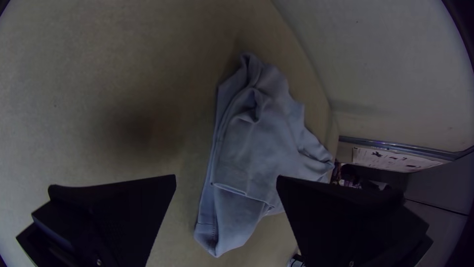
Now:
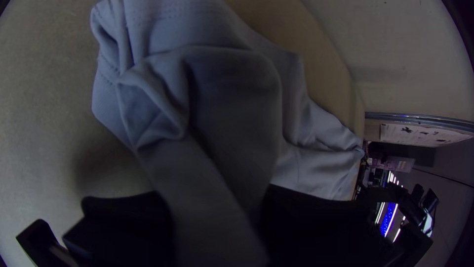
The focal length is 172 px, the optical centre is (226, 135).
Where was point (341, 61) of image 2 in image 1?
[322, 97]
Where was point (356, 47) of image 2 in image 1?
[335, 88]
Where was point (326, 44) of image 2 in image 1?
[314, 86]
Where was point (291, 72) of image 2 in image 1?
[294, 110]
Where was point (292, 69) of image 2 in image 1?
[295, 109]
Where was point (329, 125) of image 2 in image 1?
[308, 140]
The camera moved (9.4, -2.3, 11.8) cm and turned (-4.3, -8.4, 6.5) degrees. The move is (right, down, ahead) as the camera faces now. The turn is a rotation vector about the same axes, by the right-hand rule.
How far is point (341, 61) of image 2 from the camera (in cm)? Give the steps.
Match in image 1: (322, 97)
Lens distortion: too large to triangulate
Depth ≈ 30.9 cm
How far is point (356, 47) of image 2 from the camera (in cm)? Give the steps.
Match in image 1: (335, 88)
Lens distortion: too large to triangulate
Depth ≈ 26.6 cm
